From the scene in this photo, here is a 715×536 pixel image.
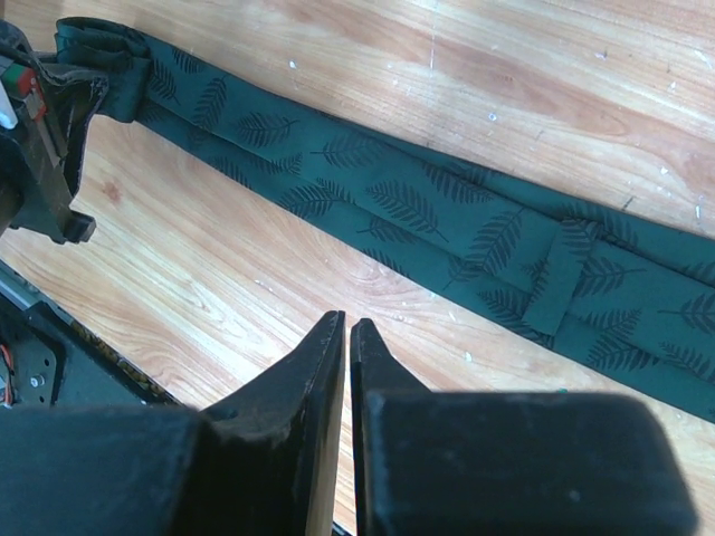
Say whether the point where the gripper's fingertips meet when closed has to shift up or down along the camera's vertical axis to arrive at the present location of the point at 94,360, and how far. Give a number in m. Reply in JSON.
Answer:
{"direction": "down", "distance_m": 0.054}

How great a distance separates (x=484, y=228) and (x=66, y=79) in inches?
7.70

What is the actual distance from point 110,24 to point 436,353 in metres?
0.25

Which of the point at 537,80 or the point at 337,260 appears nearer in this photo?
the point at 537,80

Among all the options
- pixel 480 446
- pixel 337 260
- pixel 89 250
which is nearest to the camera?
pixel 480 446

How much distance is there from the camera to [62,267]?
0.36 metres

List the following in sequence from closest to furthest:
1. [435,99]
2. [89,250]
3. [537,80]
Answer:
[537,80] < [435,99] < [89,250]

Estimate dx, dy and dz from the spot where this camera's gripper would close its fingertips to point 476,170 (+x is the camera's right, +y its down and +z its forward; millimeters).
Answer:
(55, -60, 59)

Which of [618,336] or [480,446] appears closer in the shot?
[480,446]

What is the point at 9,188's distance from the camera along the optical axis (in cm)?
17.7

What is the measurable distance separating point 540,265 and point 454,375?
0.07 m

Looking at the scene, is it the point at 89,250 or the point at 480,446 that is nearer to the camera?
the point at 480,446

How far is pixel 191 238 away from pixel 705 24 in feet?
0.88

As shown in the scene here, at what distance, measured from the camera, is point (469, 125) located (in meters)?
0.21

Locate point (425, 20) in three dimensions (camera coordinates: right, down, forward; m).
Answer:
(0.029, -0.107, 0.205)

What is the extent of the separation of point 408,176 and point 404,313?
0.07 metres

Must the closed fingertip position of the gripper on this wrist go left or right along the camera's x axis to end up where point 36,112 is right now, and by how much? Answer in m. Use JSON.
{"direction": "left", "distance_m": 0.105}

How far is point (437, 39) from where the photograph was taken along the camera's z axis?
205 mm

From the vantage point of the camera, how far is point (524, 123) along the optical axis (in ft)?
0.65

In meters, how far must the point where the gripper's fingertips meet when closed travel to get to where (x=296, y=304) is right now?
0.13

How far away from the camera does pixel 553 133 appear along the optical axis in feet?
0.63

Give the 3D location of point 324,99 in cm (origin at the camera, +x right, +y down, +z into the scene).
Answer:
(-1.6, -8.3, 23.5)

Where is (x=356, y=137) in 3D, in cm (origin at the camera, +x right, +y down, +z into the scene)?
(0.0, -6.3, 23.1)

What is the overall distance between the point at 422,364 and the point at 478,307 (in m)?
0.04

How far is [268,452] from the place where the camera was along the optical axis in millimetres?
49

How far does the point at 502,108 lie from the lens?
0.20 m

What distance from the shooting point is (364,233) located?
23.7 cm
